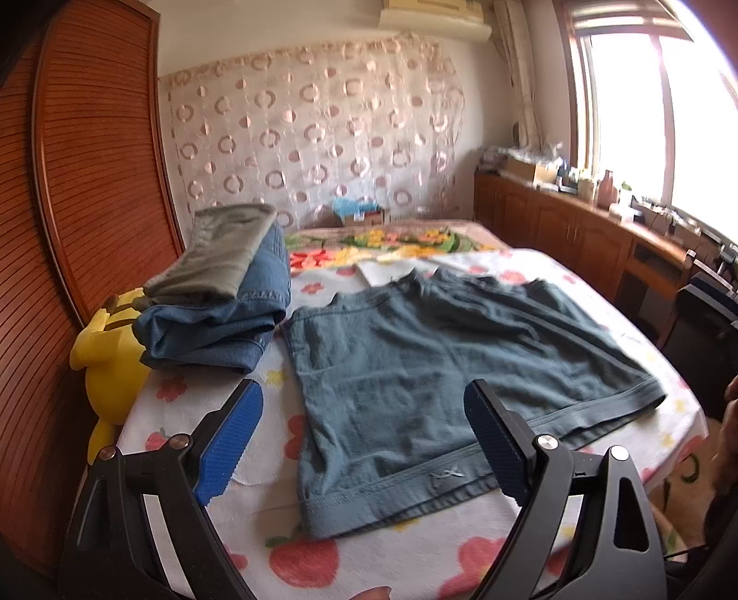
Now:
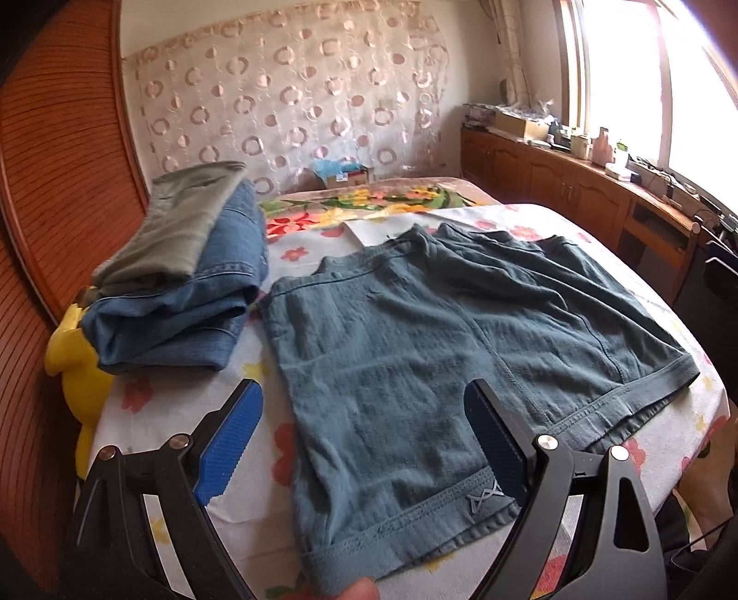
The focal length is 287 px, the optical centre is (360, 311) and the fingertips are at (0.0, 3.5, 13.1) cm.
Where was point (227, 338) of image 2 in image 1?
[256, 348]
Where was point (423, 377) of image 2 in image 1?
[406, 387]
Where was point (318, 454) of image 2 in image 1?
[321, 434]
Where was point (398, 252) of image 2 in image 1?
[398, 291]
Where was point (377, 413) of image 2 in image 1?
[369, 411]
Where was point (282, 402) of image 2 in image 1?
[296, 399]
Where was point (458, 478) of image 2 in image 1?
[425, 459]
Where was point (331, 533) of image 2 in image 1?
[324, 487]
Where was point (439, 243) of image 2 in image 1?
[434, 285]
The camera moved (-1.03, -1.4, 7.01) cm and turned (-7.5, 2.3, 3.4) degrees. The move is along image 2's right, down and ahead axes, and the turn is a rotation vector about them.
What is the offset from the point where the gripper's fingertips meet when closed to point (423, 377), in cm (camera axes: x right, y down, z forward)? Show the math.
Match in image 1: (406, 387)
Lens distortion: small
Without the rotation = (406, 387) rotated by (7.5, -2.3, -3.4) degrees = (396, 345)
Shift in y = 345 − 377 = -32 px
Pixels from centre = 345 − 311 = 34 px
Depth = (focal length × move down − pixels from centre × move ahead) ÷ shift = (287 × (-1.4) − 34 × 7.01) ÷ (-32) = (-401.8 − 238.34) ÷ (-32) = -640.14 ÷ (-32) = 20.0 cm
Right of the camera = (x − centre x) × depth ÷ focal length = (423 − 360) × 20.0 ÷ 287 = 4.4 cm
Down from the camera = (y − centre y) × depth ÷ focal length = (377 − 311) × 20.0 ÷ 287 = 4.6 cm
From the fingertips = (right, down, depth) − fingertips = (4.4, 4.6, 20.0) − (0.0, 3.5, 13.1) = (4.4, 1.1, 6.9) cm
Between the fingers? no
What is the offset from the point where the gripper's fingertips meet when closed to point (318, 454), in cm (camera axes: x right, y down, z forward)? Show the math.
Match in image 1: (321, 434)
Lens distortion: large, but it mostly cancels out here
Without the rotation = (321, 434) rotated by (7.5, -2.3, -3.4) degrees = (317, 395)
Shift in y = 395 − 454 = -59 px
Pixels from centre = 395 − 311 = 84 px
Depth = (focal length × move down − pixels from centre × move ahead) ÷ shift = (287 × (-1.4) − 84 × 7.01) ÷ (-59) = (-401.8 − 588.84) ÷ (-59) = -990.64 ÷ (-59) = 16.8 cm
Right of the camera ≈ -2.7 cm
Down from the camera ≈ 9.2 cm
From the fingertips = (right, down, depth) − fingertips = (-2.7, 9.2, 16.8) − (0.0, 3.5, 13.1) = (-2.7, 5.7, 3.7) cm
Between the fingers? no
